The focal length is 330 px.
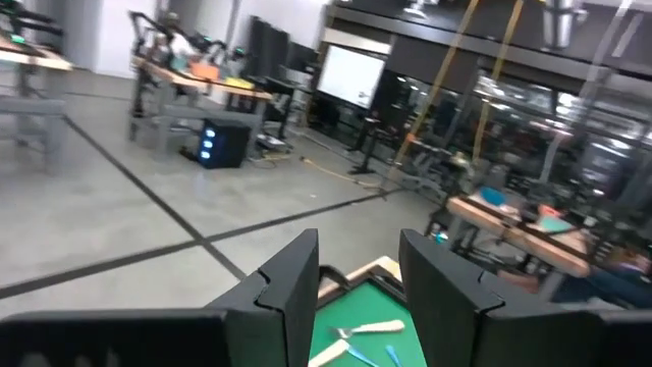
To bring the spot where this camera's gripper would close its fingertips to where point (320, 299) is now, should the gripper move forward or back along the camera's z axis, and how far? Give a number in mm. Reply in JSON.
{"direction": "forward", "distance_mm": 632}

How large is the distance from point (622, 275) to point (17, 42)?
12.883 ft

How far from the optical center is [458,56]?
454.8 cm

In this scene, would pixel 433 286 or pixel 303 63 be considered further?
pixel 303 63

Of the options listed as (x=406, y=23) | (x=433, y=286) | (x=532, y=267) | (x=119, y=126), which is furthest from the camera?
(x=406, y=23)

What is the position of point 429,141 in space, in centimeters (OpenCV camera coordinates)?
(137.3, -62.4, 453.0)

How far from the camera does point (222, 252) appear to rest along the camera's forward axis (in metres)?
2.188

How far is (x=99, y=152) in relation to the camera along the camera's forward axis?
2.942 meters

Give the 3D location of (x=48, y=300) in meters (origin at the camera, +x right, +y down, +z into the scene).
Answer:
(-1.268, 0.512, 1.473)

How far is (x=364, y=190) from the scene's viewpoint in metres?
4.315

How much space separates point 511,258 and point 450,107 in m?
2.319

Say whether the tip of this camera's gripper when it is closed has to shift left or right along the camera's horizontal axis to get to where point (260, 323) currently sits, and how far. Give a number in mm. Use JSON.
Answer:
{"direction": "left", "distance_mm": 20}

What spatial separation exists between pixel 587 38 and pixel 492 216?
10.988 feet

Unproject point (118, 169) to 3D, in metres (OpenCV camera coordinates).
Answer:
(-1.780, -0.143, 2.765)

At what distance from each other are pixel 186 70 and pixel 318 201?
5.857 feet

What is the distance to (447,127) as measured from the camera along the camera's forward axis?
4525mm

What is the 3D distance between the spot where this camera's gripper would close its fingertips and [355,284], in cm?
76.6

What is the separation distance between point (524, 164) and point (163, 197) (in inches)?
161.02

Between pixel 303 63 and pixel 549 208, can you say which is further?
pixel 303 63

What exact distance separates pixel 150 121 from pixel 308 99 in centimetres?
267.2

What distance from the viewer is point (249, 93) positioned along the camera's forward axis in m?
3.518

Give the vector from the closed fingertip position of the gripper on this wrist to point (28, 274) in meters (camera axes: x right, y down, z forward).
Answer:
(-1.444, 0.400, 1.444)

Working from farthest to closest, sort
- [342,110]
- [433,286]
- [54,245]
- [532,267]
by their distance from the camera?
[342,110], [532,267], [54,245], [433,286]

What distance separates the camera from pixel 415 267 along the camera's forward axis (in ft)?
0.293

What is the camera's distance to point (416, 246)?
3.55 inches

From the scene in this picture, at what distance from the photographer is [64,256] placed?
1726 mm

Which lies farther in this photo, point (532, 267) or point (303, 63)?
point (303, 63)
